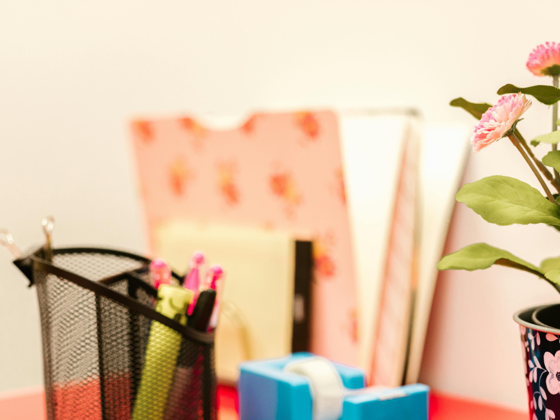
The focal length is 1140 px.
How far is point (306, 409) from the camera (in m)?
0.626
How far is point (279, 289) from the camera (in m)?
0.787
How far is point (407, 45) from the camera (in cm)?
75.8
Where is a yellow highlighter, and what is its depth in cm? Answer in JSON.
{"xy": [158, 362], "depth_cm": 59.8}
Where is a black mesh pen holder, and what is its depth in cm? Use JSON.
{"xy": [123, 352], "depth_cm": 59.6}
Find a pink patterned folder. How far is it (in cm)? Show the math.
Position in the image: (261, 197)
Edges: (150, 119), (356, 294)
Apparent span = sqrt((356 - 150)^2 + (294 - 119)^2) = 270 px
True span: about 19.1 cm
Depth = focal length * true span / apparent span = 1140 * 19.1 / 270 = 80.6 cm
